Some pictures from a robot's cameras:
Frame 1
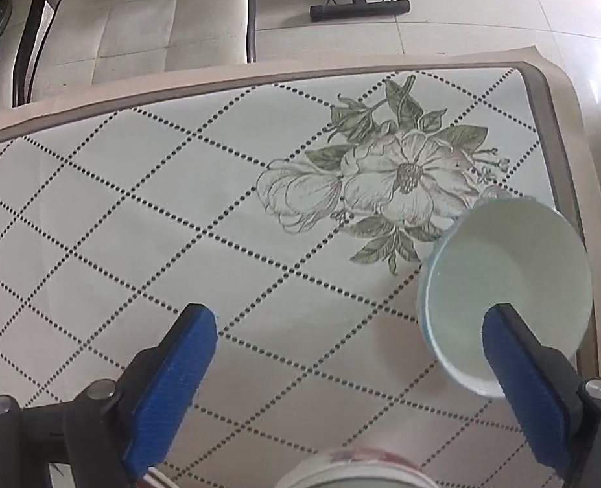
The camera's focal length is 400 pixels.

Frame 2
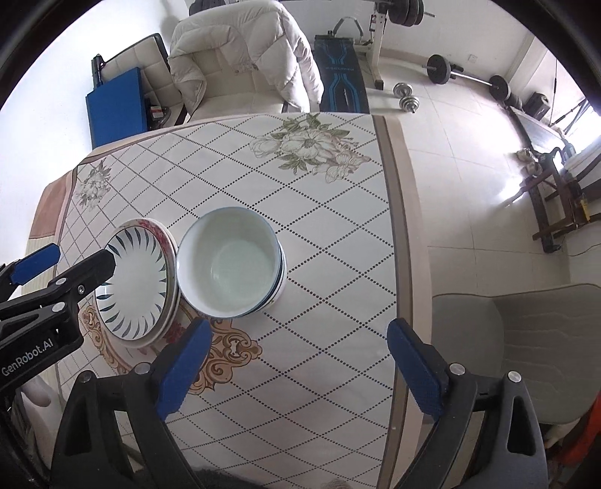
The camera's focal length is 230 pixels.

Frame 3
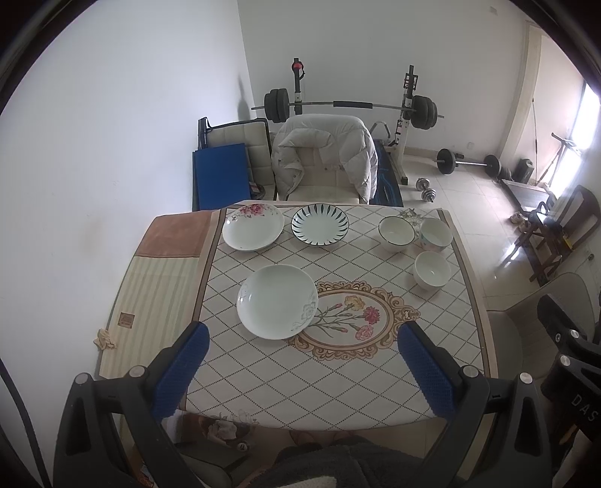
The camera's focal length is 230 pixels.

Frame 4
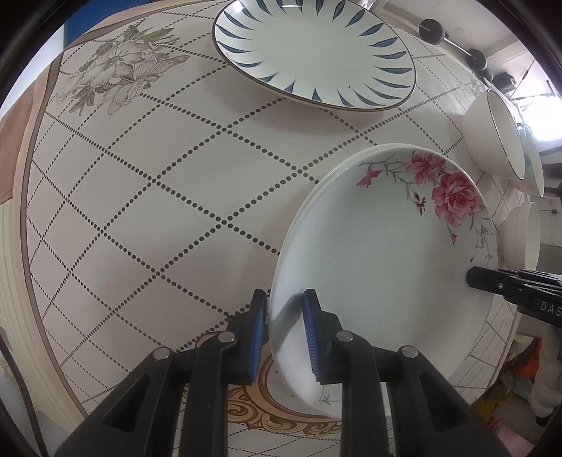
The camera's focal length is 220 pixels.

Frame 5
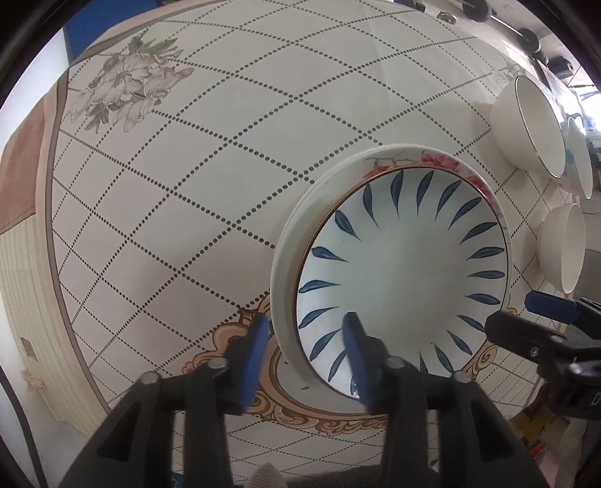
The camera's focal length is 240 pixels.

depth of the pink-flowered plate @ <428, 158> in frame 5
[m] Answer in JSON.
{"estimate_m": 0.130}
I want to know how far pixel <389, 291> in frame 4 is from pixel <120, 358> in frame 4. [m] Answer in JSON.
{"estimate_m": 0.241}
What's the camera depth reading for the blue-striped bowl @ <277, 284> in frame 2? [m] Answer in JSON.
{"estimate_m": 0.237}
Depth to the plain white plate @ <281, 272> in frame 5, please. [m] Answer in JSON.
{"estimate_m": 0.133}
